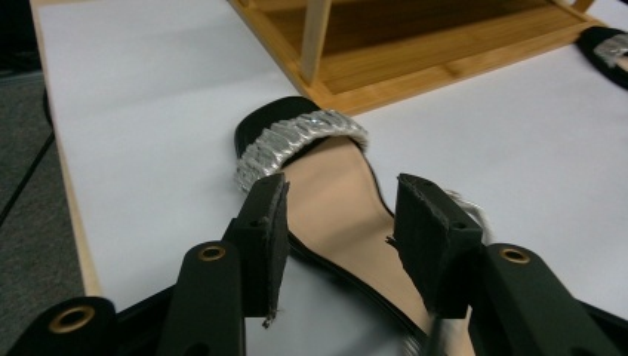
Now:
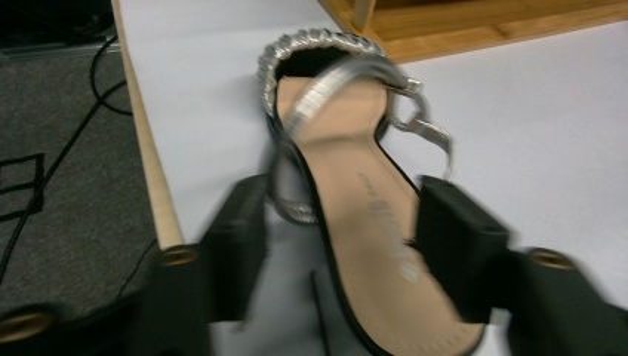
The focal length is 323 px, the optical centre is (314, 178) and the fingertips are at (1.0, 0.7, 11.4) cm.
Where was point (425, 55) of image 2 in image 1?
[376, 105]
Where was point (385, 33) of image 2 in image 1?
[335, 83]
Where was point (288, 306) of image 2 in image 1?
out of view
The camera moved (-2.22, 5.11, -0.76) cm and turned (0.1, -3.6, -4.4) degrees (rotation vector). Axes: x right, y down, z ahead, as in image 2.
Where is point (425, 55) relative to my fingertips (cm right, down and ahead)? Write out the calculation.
Match in image 1: (376, 105)
Lens distortion: small
Without the rotation = (376, 105) rotated by (-0.1, 3.6, 4.4) degrees = (403, 110)
Parallax in y = 110 − 55 = 55 px
Pixels from centre = 110 − 178 = -68 px
Depth = (focal length × move down − pixels from centre × move ahead) / parallax = (323 × 5.11 − (-68) × (-0.76)) / 55 = (1650.53 − 51.68) / 55 = 1598.85 / 55 = 29.1 cm
Right of the camera = (x − centre x) × depth / focal length = (425 − 314) × 29.1 / 323 = 10.0 cm
Down from the camera = (y − centre y) × depth / focal length = (55 − 178) × 29.1 / 323 = -11.1 cm
Offset = (right, down, depth) − fingertips = (10.0, -11.1, 29.1) − (1.0, 0.7, 11.4) = (9.0, -11.8, 17.7) cm
Between the fingers? no
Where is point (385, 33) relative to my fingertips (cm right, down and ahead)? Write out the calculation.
Match in image 1: (335, 83)
Lens distortion: small
Without the rotation = (335, 83) rotated by (-0.1, 3.6, 4.4) degrees = (363, 86)
Parallax in y = 86 − 33 = 53 px
Pixels from centre = 86 − 178 = -92 px
Depth = (focal length × move down − pixels from centre × move ahead) / parallax = (323 × 5.11 − (-92) × (-0.76)) / 53 = (1650.53 − 69.92) / 53 = 1580.61 / 53 = 29.8 cm
Right of the camera ≈ 6.7 cm
Down from the camera ≈ -13.5 cm
Offset = (right, down, depth) − fingertips = (6.7, -13.5, 29.8) − (1.0, 0.7, 11.4) = (5.7, -14.2, 18.4) cm
Between the fingers? no
